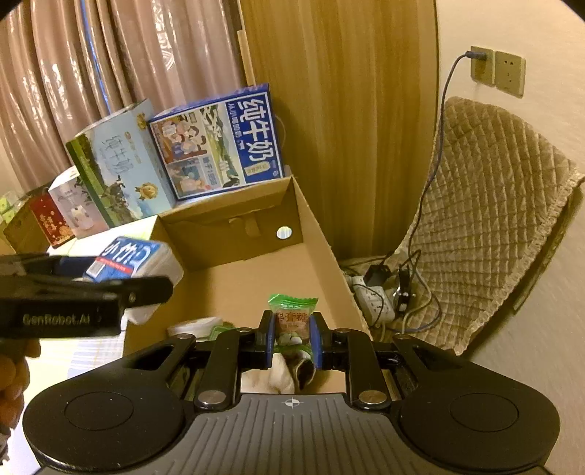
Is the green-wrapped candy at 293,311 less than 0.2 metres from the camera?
yes
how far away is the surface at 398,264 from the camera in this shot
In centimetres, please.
78.3 centimetres
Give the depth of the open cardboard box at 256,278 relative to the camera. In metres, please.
0.424 metres
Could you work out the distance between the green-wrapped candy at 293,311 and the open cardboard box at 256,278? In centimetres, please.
28.9 centimetres
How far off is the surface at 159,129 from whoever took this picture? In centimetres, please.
51.1 centimetres
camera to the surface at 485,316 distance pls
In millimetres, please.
485 millimetres
